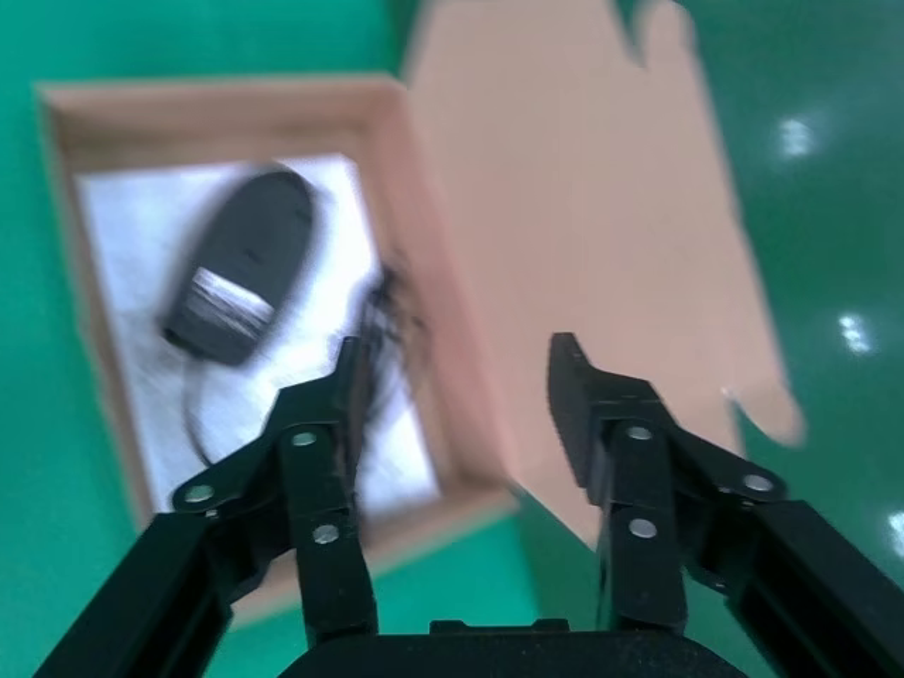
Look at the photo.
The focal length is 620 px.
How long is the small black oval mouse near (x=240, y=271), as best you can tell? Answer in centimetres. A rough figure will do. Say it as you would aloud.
eleven centimetres

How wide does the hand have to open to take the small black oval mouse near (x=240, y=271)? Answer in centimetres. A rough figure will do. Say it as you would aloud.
five centimetres

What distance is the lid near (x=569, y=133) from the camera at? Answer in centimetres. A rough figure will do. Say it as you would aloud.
thirty-eight centimetres

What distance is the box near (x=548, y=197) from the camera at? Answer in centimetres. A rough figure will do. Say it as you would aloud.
thirty-seven centimetres

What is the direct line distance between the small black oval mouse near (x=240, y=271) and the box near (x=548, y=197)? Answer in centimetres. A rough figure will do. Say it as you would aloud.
nineteen centimetres

